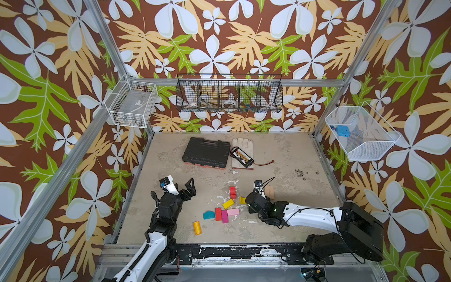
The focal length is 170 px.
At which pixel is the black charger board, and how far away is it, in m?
(236, 153), 1.068 m
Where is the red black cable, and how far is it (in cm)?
(273, 161), 106.7 cm
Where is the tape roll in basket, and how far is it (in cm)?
(228, 103), 100.1 cm
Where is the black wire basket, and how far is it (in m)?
(249, 93), 0.985 m
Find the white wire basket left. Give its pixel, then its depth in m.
(132, 106), 0.864 m
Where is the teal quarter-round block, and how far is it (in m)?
(208, 214), 0.849 m
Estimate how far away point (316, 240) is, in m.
0.635
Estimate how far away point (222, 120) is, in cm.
118.9
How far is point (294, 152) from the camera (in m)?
1.132
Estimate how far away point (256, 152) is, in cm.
111.0
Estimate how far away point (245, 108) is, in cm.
98.0
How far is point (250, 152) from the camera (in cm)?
110.5
